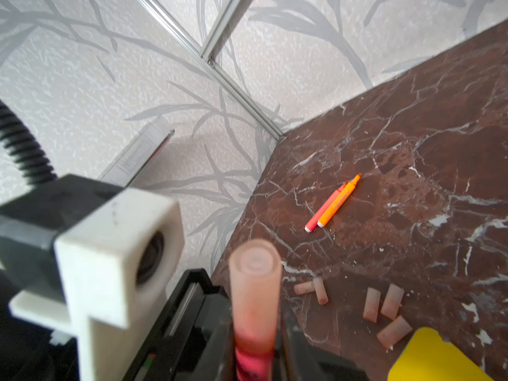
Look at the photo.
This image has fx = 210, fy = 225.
Input: The printed orange pen at (350, 185) - right of the hand or not?
Output: Yep.
Input: How far into the scene is the printed orange pen at (350, 185), counting from the camera? Answer in a sentence.
Output: From the viewpoint of this photo, the printed orange pen at (350, 185) is 41.3 centimeters away.
